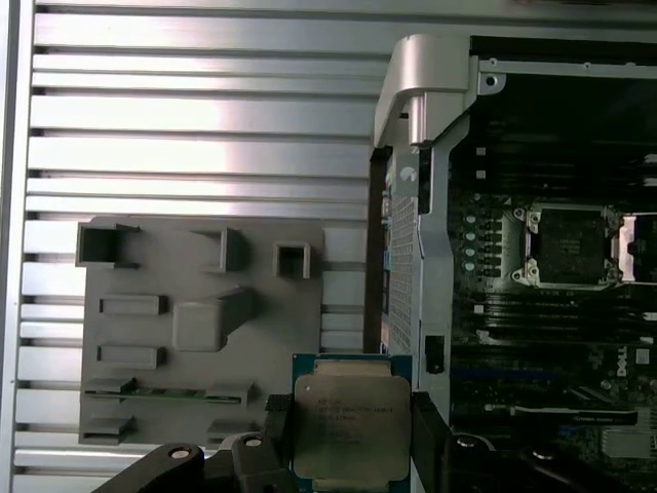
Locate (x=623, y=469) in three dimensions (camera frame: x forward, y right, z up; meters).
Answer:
(0.357, 0.263, -0.194)

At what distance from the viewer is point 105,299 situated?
0.362 m

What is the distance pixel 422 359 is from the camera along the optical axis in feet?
0.686

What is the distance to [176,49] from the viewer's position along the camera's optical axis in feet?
1.271

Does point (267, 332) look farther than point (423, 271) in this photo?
Yes

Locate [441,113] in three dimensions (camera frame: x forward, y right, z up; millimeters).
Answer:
(214, 61, 72)

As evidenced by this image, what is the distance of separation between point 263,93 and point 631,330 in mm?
394

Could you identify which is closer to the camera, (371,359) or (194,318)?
(371,359)

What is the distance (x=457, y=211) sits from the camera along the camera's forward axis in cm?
36.0

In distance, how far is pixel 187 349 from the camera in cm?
23.5

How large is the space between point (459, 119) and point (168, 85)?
0.290m

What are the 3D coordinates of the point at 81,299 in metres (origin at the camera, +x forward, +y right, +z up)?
(0.382, -0.231, -0.046)

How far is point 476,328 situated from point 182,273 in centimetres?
26.9

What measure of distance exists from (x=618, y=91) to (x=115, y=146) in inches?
15.76

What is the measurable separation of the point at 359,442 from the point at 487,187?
0.277 m

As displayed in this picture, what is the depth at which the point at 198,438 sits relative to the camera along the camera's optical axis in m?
0.370

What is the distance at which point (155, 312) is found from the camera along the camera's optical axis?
14.26 inches

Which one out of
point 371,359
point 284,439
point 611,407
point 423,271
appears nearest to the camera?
point 284,439

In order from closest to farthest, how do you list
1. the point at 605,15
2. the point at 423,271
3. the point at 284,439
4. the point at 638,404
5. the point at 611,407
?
the point at 284,439 → the point at 423,271 → the point at 611,407 → the point at 638,404 → the point at 605,15

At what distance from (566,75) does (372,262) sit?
0.661ft

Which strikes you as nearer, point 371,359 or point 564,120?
point 371,359

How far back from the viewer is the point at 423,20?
38.7 cm

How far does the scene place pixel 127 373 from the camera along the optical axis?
371mm
